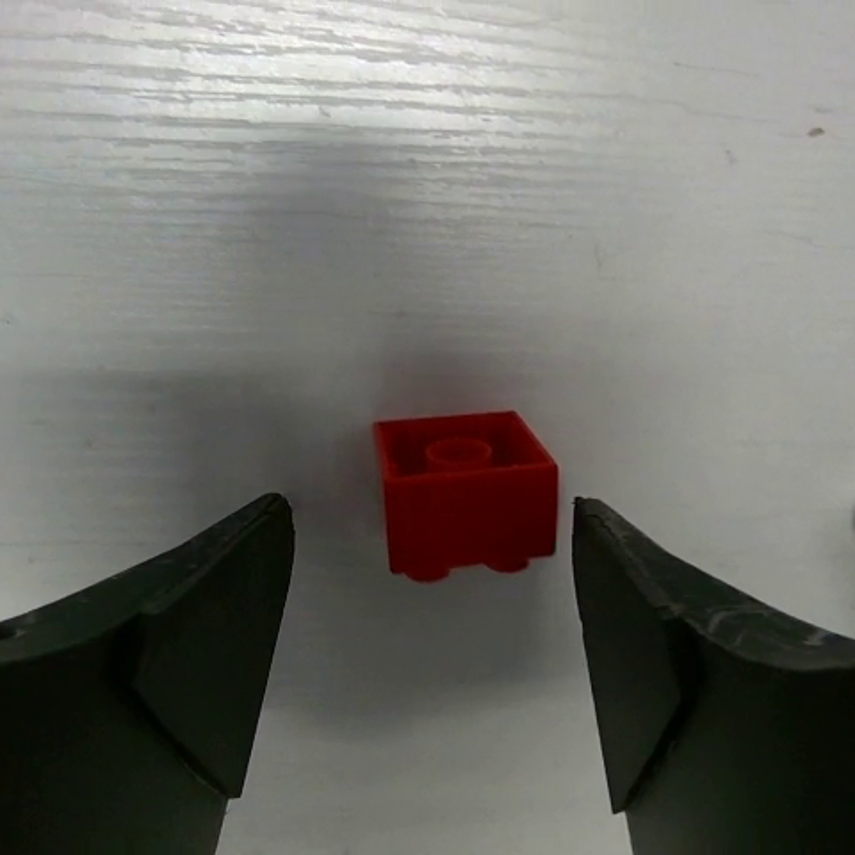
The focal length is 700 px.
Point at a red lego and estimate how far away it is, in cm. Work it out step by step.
Pixel: (471, 481)
Edge pixels: (385, 503), (557, 485)
Apparent size = sqrt((557 - 385)^2 + (503 - 485)^2) = 173 px
True size: about 3.1 cm
Distance from the camera = focal length * true size / apparent size = 700 * 3.1 / 173 = 12.5 cm
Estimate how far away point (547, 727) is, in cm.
18.9
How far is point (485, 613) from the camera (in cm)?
17.3
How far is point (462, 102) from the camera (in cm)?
13.2
